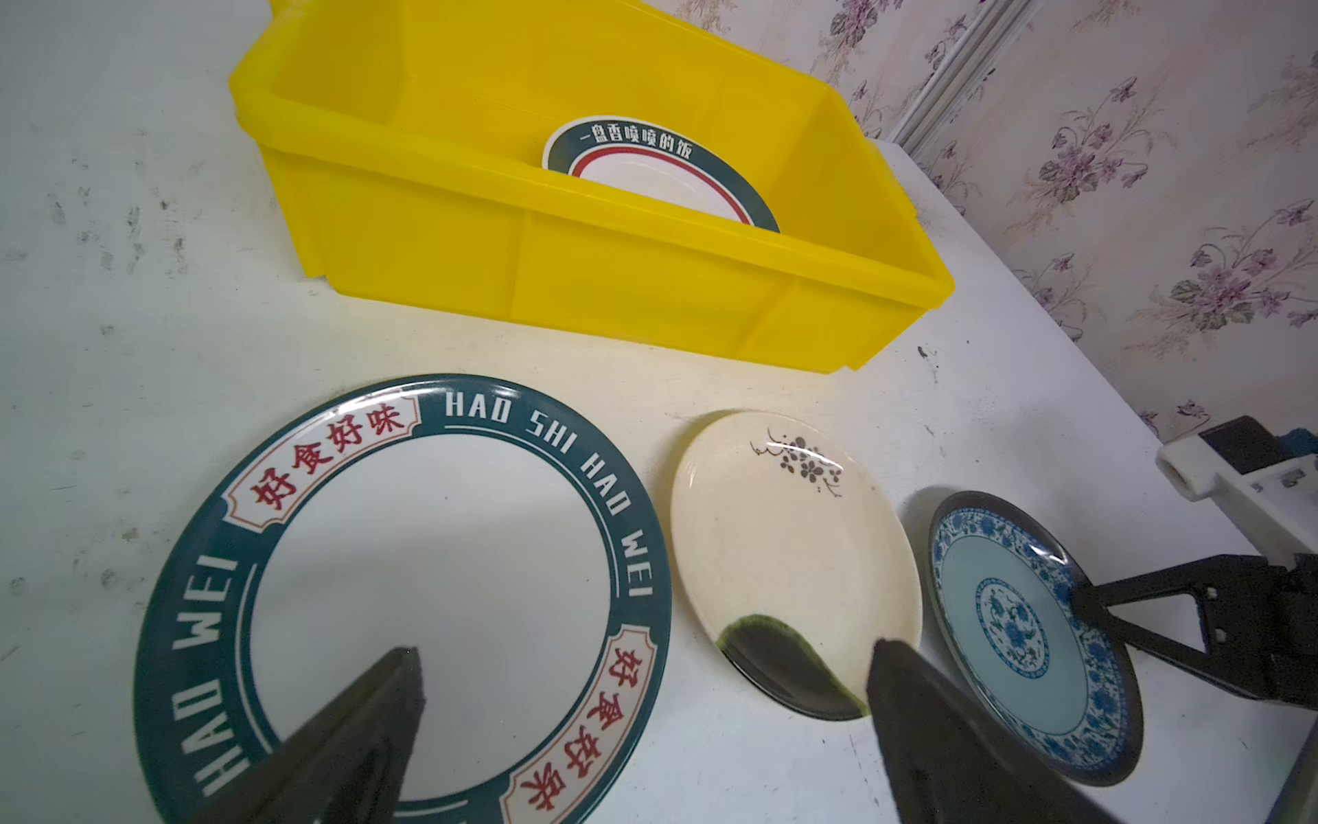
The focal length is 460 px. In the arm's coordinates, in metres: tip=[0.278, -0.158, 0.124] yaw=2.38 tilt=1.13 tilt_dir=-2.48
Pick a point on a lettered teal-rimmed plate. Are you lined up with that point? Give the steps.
Lettered teal-rimmed plate: pixel (399, 571)
Where the gripper would land if it went straight down: (557, 721)
Error right in the picture ≈ -0.069 m
Error up in the picture ≈ 0.046 m
Picture right, in the arm's axes = (cos(yaw), sin(yaw)) = (cos(2.38), sin(2.38)) = (-0.724, 0.690)
Picture up, in the arm's axes = (-sin(yaw), cos(yaw)) = (-0.690, -0.724)
Move = error right × picture right + error up × picture up = -0.069 × (-0.724, 0.690) + 0.046 × (-0.690, -0.724) = (0.018, -0.081) m
Target = tip + move = (0.278, -0.158) + (0.018, -0.081) = (0.296, -0.239) m
Length of the move = √(0.018² + (-0.081)²) = 0.083 m
Lined up (within 0.02 m)? 0.083 ≥ 0.02, so no
